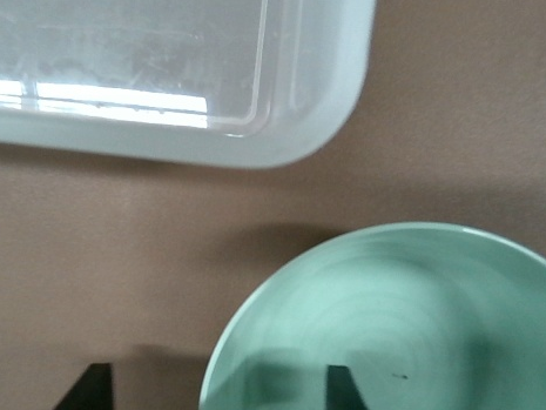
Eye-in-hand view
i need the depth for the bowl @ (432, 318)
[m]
0.170 m
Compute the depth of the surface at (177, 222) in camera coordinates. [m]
0.166 m
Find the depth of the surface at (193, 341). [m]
0.170 m
